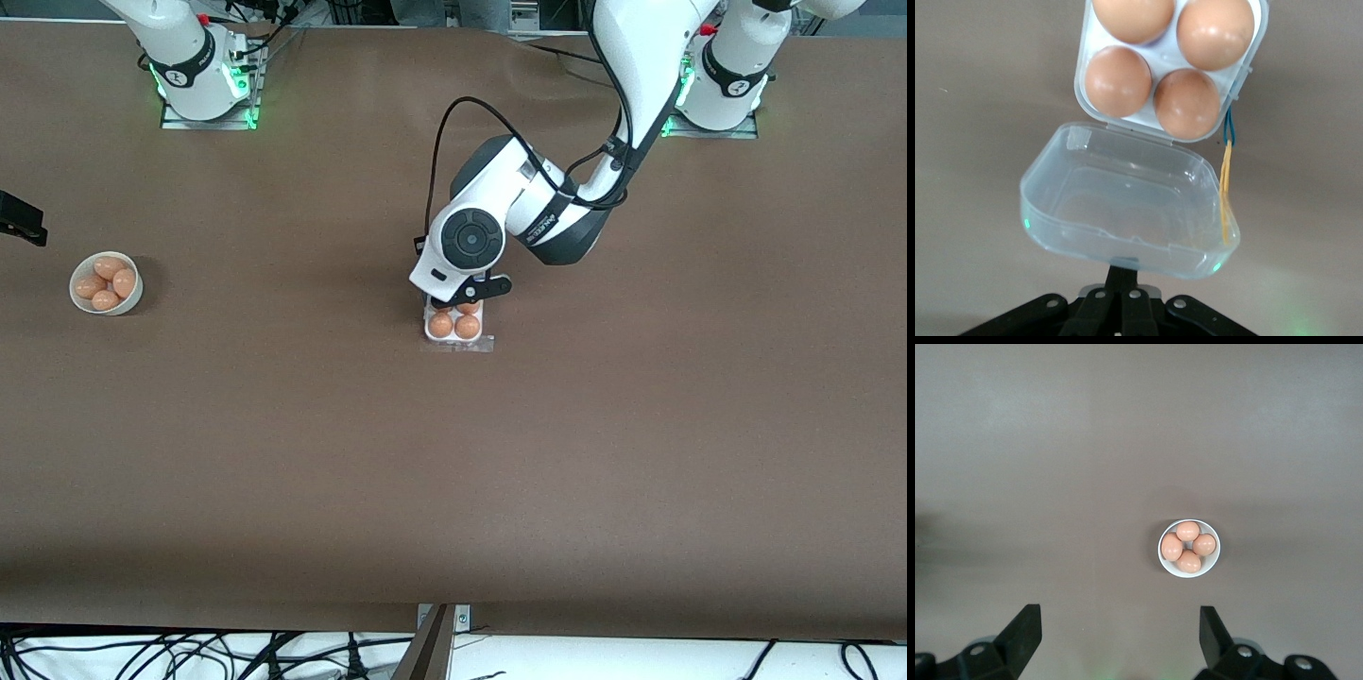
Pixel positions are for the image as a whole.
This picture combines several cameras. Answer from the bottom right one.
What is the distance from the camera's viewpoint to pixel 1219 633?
11.8cm

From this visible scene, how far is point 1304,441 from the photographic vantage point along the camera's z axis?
514mm

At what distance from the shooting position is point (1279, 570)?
576mm

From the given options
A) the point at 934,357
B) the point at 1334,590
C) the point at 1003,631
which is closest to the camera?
the point at 1003,631

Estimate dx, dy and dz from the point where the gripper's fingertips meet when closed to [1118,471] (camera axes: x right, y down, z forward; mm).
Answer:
(-31, -140, 362)

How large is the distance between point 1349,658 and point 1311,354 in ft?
2.173

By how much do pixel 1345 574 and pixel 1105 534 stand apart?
0.523m

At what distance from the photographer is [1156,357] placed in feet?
1.569

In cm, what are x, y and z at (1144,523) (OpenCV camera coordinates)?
(0.7, 2.1, 55.0)

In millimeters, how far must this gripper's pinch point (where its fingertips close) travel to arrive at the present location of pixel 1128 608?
457

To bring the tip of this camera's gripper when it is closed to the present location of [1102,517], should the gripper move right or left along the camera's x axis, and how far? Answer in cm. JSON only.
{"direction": "left", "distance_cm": 6.7}

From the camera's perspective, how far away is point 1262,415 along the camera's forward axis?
1.648 ft

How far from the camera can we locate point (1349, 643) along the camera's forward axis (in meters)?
0.618

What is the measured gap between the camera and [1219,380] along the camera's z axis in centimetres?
48.8

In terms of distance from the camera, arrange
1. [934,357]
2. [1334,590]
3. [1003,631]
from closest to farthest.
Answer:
[1003,631], [934,357], [1334,590]

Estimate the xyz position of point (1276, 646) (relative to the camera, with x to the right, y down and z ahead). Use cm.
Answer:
(31.5, 30.7, 62.0)

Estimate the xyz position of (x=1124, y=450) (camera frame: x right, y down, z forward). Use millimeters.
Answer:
(-31, -119, 516)

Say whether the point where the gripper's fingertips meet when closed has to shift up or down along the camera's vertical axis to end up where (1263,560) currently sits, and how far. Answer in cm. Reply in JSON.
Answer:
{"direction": "down", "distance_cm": 4.1}

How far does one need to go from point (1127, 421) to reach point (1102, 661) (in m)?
0.532

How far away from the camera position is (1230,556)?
0.568 m

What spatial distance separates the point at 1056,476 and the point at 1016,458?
0.082 m

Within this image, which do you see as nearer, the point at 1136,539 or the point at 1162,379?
the point at 1162,379

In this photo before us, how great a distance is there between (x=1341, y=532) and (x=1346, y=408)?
242 millimetres

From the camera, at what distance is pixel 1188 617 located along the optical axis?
602 millimetres

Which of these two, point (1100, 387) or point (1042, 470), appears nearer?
point (1100, 387)

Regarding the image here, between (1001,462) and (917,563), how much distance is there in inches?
11.57
